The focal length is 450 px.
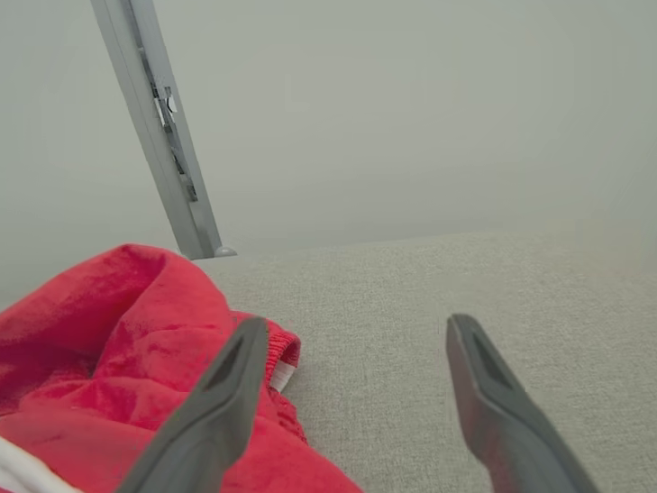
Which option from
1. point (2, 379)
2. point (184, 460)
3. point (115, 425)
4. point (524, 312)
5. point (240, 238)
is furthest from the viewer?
point (240, 238)

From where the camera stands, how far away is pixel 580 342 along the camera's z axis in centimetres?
29.3

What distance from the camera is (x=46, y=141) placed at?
2.313 feet

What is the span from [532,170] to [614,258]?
1.123ft

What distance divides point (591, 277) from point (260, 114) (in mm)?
510

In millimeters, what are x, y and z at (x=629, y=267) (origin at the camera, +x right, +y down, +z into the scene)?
(265, 18, 376)

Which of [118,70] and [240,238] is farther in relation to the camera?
[240,238]

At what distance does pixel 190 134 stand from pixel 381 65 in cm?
30.4

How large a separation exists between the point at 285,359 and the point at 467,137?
53.5cm

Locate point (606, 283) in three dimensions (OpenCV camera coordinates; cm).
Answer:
(23.3, 3.0, 35.7)

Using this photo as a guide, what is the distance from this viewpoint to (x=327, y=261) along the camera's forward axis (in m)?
0.444

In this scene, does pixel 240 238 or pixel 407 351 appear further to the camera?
pixel 240 238

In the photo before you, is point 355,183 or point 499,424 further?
point 355,183

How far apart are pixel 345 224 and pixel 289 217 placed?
95 millimetres

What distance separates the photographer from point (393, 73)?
0.654 meters

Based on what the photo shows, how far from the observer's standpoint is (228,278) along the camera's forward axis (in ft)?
1.410

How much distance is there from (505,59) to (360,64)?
8.02 inches

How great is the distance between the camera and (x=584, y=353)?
28.3 centimetres

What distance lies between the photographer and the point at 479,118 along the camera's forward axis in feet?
2.212

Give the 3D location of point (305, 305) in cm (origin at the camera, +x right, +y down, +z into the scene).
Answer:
(-2.0, 5.0, 36.8)

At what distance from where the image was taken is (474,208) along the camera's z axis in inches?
29.10

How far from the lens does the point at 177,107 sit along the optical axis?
0.692 m

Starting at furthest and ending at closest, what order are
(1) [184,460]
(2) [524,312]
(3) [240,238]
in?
(3) [240,238], (2) [524,312], (1) [184,460]
